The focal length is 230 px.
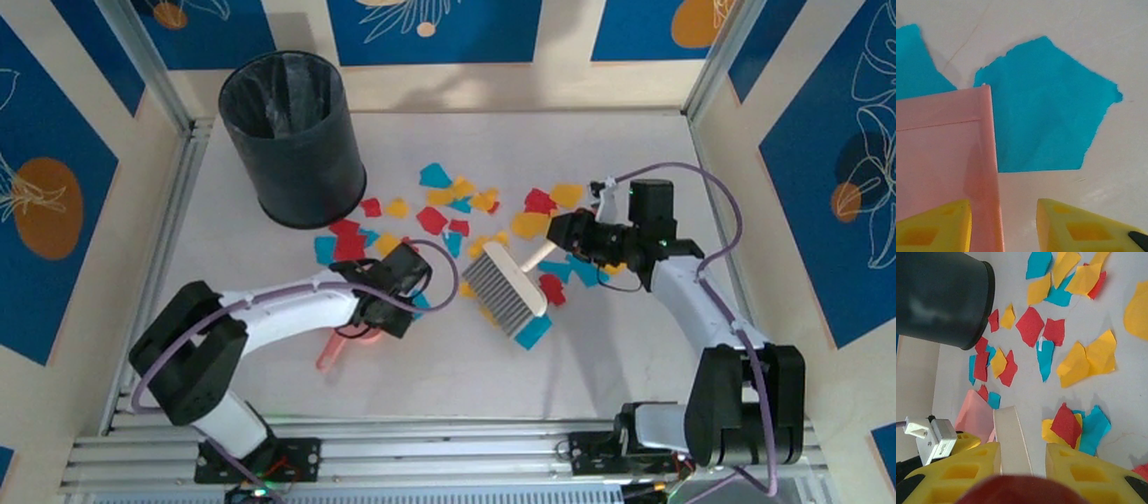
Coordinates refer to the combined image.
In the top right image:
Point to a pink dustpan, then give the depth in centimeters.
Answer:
(901, 160), 11.4 centimeters

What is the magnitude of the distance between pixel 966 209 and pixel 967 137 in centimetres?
4.1

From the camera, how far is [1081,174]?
116mm

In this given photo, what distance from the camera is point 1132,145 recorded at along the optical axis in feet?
0.373

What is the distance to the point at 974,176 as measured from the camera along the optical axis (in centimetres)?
11.5

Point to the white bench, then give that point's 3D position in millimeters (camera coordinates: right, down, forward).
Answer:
[1138, 39], at (53, -39, 108)

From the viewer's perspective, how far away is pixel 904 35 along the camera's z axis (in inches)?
4.27

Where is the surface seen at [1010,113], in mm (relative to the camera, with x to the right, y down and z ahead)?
(-6, -6, 112)

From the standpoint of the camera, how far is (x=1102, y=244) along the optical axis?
0.211ft

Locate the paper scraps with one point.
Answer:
(1046, 102)

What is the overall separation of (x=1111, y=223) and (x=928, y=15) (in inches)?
4.65

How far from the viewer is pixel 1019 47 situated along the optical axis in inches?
4.29

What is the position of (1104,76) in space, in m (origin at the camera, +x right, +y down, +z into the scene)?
(0.038, -0.023, 0.110)

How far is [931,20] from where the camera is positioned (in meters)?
0.108

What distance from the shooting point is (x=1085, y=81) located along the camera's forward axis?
11.0 cm
